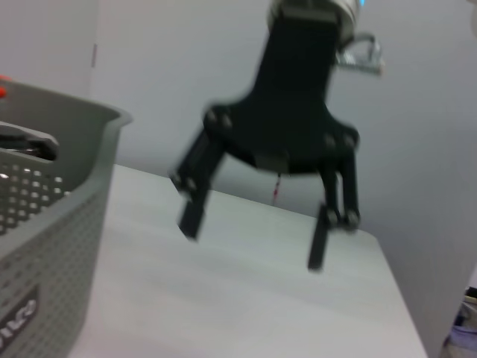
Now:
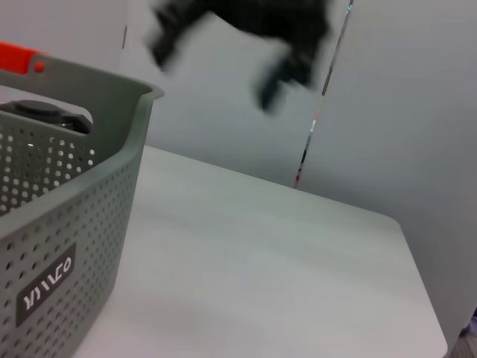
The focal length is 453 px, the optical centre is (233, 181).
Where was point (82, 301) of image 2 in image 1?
[50, 342]
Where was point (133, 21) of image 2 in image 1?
[103, 39]
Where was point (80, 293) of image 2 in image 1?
[47, 334]
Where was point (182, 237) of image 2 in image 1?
[157, 261]
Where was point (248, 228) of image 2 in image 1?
[226, 248]
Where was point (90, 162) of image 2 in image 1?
[57, 190]
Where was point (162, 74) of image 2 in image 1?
[134, 89]
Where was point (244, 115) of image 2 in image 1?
hidden
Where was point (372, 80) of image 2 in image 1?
[344, 95]
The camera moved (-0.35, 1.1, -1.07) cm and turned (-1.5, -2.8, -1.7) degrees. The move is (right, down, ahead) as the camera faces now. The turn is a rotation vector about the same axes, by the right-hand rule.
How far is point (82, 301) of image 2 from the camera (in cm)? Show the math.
Match in image 1: (50, 342)
Lens distortion: small
Without the rotation = (50, 342) rotated by (1.5, 2.8, 1.7) degrees = (72, 321)
Shift in y = 321 − 301 = 20 px
Pixels from centre = 321 − 181 = 140 px
Depth = (focal length × move down − pixels from centre × move ahead) ÷ shift = (453 × 1.1 − 140 × (-1.07)) ÷ 20 = (498.3 − (-149.8)) ÷ 20 = 648.1 ÷ 20 = 32.4 cm
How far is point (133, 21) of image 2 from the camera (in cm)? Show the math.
Match in image 1: (103, 39)
Lens distortion: small
Without the rotation = (103, 39) rotated by (1.5, 2.8, 1.7) degrees = (130, 24)
Shift in x = 130 − 133 = -3 px, too small to triangulate
Depth ≈ 86.4 cm
